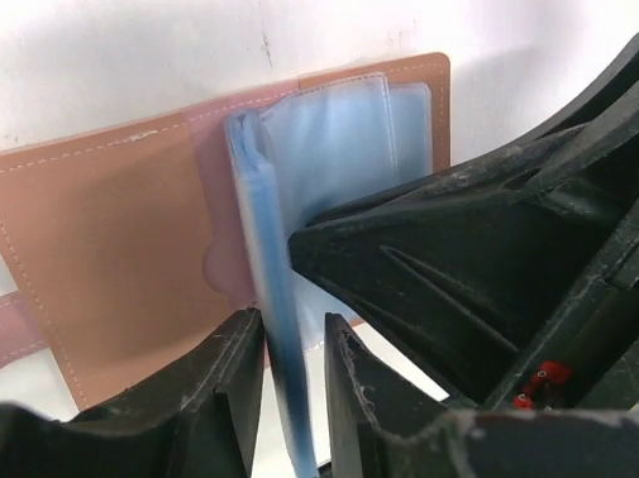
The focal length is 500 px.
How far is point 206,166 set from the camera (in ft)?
0.514

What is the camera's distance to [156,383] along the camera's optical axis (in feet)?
0.282

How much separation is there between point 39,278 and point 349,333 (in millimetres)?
94

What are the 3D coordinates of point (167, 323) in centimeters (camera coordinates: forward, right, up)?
(16.9, -5.3, -2.9)

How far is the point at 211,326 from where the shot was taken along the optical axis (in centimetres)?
17.8

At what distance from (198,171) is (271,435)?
124 millimetres

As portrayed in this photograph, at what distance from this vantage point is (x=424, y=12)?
0.589ft

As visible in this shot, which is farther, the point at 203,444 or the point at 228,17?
the point at 228,17

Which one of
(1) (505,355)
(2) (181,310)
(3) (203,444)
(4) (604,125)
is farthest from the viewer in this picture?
(2) (181,310)

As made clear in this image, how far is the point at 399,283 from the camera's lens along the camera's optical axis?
0.151m

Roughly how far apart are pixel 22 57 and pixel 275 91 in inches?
2.81

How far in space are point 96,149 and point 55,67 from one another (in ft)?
0.076

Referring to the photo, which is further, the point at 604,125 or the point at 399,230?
the point at 399,230

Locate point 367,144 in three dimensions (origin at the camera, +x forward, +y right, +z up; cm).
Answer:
(18.0, 1.7, 3.4)

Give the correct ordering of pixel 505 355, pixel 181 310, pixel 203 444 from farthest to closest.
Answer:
1. pixel 181 310
2. pixel 505 355
3. pixel 203 444

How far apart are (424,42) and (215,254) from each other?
10.7cm

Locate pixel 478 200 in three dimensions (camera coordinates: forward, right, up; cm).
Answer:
(13.4, 4.3, 1.0)

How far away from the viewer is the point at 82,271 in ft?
0.489

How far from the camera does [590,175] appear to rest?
11.8 cm

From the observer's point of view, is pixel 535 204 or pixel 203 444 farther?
pixel 535 204

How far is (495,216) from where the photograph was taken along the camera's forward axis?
134 mm

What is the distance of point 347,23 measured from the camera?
0.167 metres

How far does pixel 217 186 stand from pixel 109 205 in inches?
1.32
